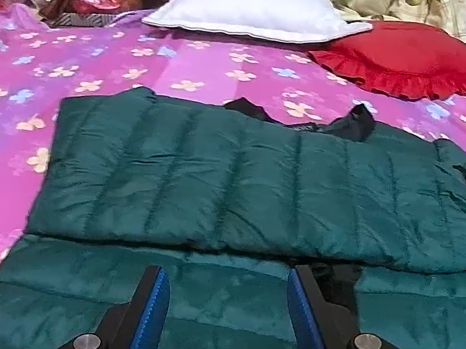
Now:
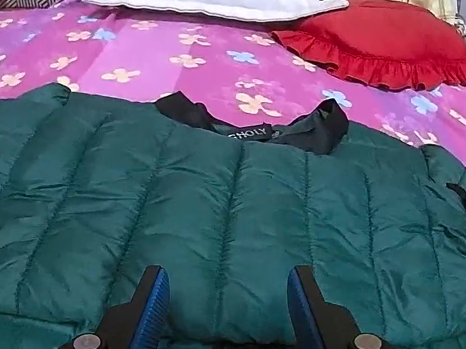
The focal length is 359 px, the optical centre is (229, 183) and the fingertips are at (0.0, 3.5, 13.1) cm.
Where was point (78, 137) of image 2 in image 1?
[178, 123]
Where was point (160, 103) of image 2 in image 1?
[229, 105]
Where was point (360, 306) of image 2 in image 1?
[390, 236]
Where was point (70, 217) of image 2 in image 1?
[182, 175]
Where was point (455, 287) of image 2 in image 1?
[460, 233]
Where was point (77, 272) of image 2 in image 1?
[195, 207]
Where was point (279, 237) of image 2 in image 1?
[332, 189]
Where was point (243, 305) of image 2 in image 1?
[313, 228]
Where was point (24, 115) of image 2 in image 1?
[127, 107]
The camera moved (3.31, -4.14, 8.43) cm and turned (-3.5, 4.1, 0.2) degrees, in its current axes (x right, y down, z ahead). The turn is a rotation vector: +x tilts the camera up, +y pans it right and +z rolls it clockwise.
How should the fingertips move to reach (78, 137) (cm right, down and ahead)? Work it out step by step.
Match in image 1: (178, 123)
Lens distortion: too large to triangulate
Estimated depth ≈ 22.6 cm
Right of the camera ≈ -10.2 cm
Down from the camera ≈ -3.1 cm
Offset = (right, down, depth) − fingertips = (-10.2, -3.1, 22.6) − (0.0, 3.5, 13.1) = (-10.2, -6.6, 9.5) cm
Would the fingertips close on that exact spot? no
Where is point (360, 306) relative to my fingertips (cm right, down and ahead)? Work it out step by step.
Match in image 1: (390, 236)
Lens distortion: large, but it has little effect on this depth
With the camera's turn undone = (390, 236) rotated by (3.5, -4.1, -0.2) degrees = (359, 212)
Parallax in y = 212 − 306 = -94 px
Pixels from centre = 212 − 183 = 29 px
Depth = (focal length × move down − pixels from centre × move ahead) ÷ parallax = (359 × (-4.14) − 29 × 8.43) ÷ (-94) = (-1486.26 − 244.47) ÷ (-94) = -1730.73 ÷ (-94) = 18.4 cm
Right of the camera ≈ 7.4 cm
Down from the camera ≈ 6.9 cm
Offset = (right, down, depth) − fingertips = (7.4, 6.9, 18.4) − (0.0, 3.5, 13.1) = (7.4, 3.4, 5.3) cm
Would the fingertips close on that exact spot? no
